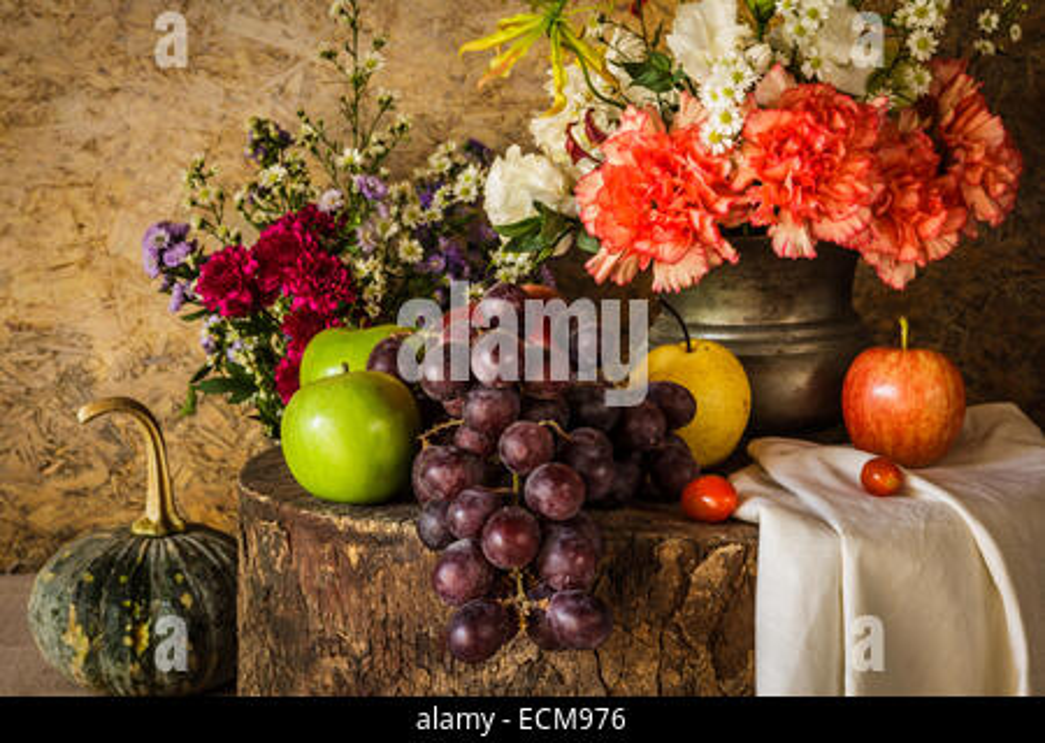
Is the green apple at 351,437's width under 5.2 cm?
no

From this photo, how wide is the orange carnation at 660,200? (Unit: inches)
3.9

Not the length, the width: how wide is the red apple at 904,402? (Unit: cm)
7.5

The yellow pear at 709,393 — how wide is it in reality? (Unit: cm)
7.3

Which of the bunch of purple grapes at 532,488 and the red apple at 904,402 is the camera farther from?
red apple

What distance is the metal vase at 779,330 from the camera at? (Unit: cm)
96.0

